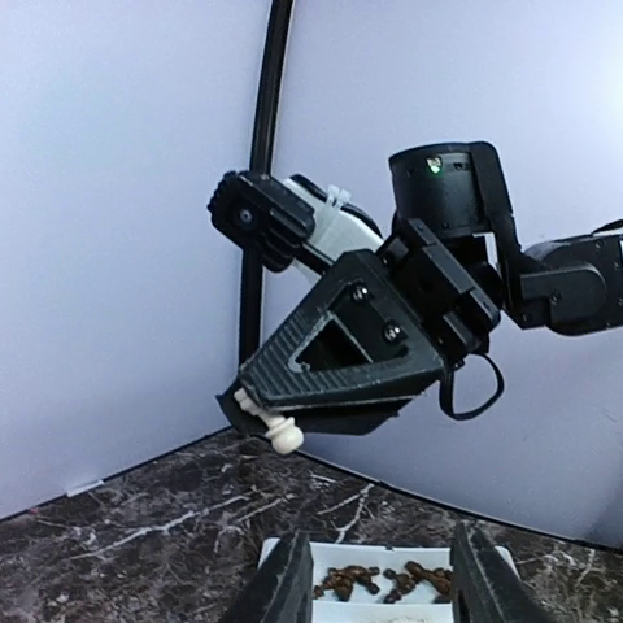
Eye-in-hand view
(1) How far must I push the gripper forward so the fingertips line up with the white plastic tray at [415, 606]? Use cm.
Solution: approximately 16.3 cm
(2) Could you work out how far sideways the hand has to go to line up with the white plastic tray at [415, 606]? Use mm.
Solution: right by 41 mm
